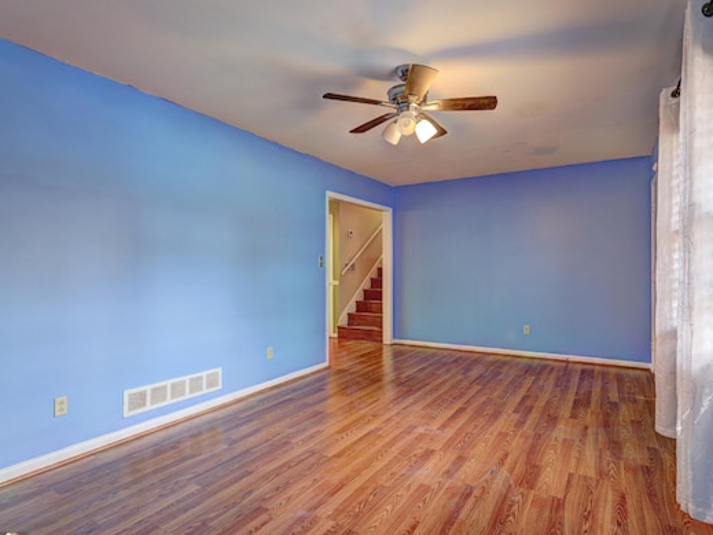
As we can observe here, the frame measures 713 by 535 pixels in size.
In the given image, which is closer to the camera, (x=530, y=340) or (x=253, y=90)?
(x=253, y=90)

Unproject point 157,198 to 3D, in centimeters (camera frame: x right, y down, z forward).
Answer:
(-149, -52, 313)

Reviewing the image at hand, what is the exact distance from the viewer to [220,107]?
10.8ft

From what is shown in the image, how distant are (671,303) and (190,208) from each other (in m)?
3.53

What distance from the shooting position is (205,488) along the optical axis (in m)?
2.24

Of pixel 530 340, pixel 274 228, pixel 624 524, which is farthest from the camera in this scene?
pixel 530 340

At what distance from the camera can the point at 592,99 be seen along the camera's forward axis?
2.96 m

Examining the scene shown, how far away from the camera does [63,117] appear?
8.62 ft

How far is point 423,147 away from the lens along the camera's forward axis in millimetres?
4244

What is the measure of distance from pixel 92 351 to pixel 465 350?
4.39 meters

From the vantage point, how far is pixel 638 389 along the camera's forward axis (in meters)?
3.76

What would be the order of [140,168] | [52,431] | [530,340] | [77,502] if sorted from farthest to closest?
[530,340], [140,168], [52,431], [77,502]

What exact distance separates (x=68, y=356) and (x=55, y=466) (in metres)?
0.65

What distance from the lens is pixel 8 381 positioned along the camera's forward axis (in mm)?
2387

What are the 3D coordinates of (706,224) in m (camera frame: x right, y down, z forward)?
(1.45, -0.18, 1.58)

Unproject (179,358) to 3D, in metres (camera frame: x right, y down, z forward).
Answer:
(-1.39, 0.71, 3.27)

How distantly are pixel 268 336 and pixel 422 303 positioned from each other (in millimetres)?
2699

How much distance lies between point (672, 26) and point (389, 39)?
1494 millimetres

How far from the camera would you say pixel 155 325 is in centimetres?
310

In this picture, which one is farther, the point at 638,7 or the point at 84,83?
the point at 84,83

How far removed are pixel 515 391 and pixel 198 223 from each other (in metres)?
3.25

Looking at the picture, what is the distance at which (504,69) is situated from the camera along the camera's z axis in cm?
254

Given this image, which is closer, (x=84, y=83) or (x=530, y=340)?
(x=84, y=83)
